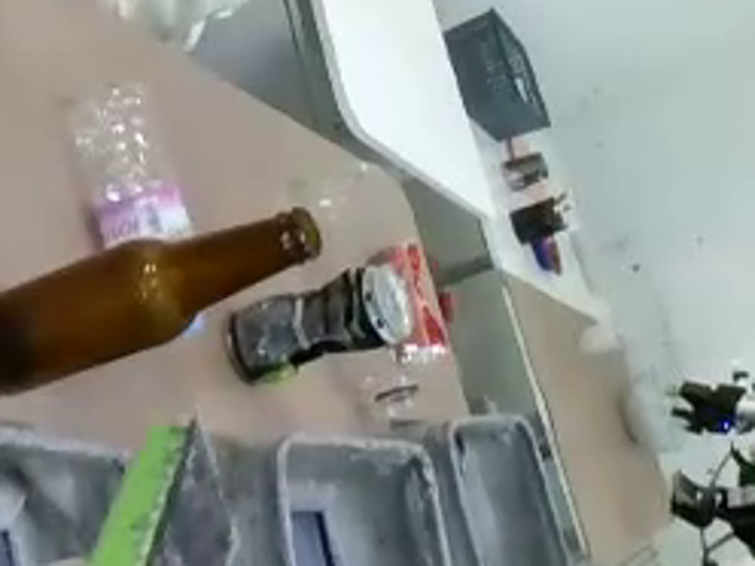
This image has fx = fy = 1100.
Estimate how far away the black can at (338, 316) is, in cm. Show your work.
Real size ≈ 13.9 cm
Edges: (228, 348), (410, 297)
Size in pixels = √((410 - 228)² + (348 - 297)²) = 189 px
Depth = focal length × real size / size in pixels = 1100 × 13.9 / 189 = 80.9 cm
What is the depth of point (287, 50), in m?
1.370
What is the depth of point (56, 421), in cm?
56.1
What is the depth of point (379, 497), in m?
0.805
